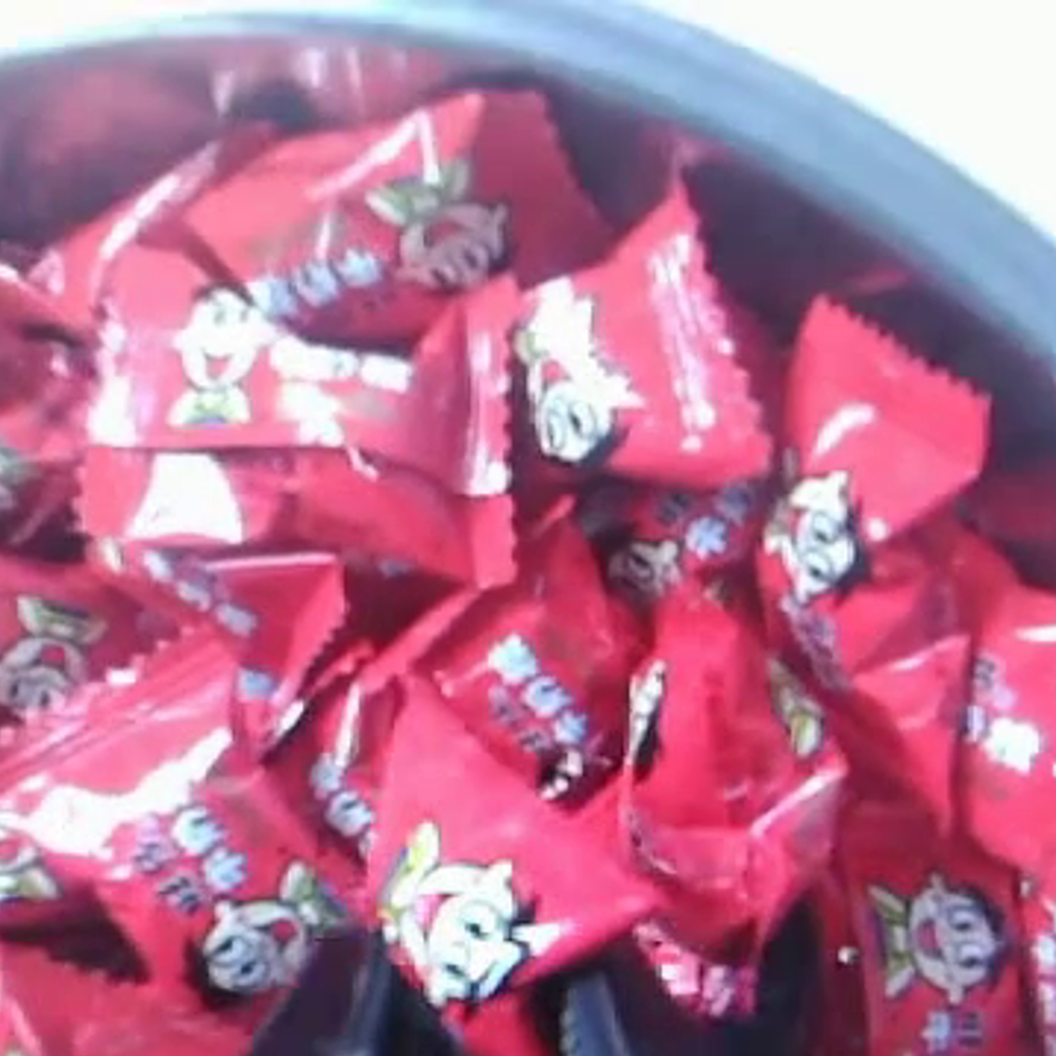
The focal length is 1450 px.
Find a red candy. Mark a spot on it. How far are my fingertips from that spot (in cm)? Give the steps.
Where the fingertips would meet: at (476, 1028), depth: about 12.0 cm
Red candy: at (636, 383), depth: about 13.4 cm
Ahead = object depth - fingertip depth = 13.4 - 12.0 = 1.4 cm
Right of the fingertips: about 1.5 cm
Down from the fingertips: about -5.6 cm
Distance = sqrt(ahead^2 + right^2 + down^2) = sqrt(1.4^2 + 1.5^2 + (-5.6)^2) = 6.0 cm
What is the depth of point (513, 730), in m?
0.153
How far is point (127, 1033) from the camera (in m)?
0.139
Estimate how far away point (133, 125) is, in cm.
14.9
